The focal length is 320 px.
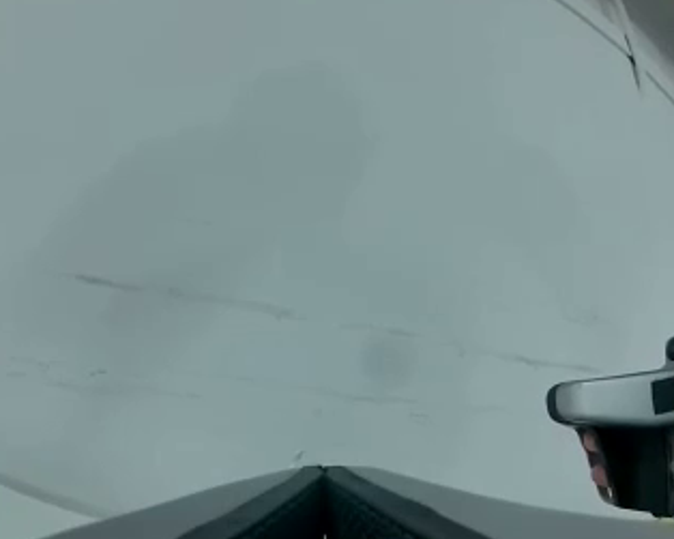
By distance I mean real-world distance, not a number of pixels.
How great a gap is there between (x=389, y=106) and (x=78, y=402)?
70.2 cm

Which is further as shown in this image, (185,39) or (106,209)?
(185,39)

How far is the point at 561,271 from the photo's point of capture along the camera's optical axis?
603mm

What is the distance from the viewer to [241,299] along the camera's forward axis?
0.451 meters

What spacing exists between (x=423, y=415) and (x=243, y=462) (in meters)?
0.295

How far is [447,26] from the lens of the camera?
0.633 m

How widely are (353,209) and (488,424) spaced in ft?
1.454

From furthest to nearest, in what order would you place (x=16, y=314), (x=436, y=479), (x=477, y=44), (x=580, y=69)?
1. (x=580, y=69)
2. (x=477, y=44)
3. (x=436, y=479)
4. (x=16, y=314)

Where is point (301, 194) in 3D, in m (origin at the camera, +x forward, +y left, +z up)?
(0.495, 0.054, 0.116)

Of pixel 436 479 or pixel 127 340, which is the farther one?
pixel 436 479

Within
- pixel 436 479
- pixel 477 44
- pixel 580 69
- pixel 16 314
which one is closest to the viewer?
pixel 16 314

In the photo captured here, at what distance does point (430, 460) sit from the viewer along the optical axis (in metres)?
0.478

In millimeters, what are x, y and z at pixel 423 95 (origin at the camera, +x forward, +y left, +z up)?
(582, -165, 331)

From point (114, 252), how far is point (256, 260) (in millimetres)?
212

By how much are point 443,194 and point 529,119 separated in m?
0.327

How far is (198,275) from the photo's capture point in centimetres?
44.1

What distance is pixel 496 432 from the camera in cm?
51.6

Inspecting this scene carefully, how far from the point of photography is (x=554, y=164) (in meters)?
0.644

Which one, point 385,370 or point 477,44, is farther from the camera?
point 477,44

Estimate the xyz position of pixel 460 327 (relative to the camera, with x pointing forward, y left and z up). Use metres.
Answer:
(0.526, -0.210, -0.095)

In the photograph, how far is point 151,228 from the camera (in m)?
0.434

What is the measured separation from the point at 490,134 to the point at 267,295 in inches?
20.95

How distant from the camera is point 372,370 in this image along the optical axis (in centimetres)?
47.9
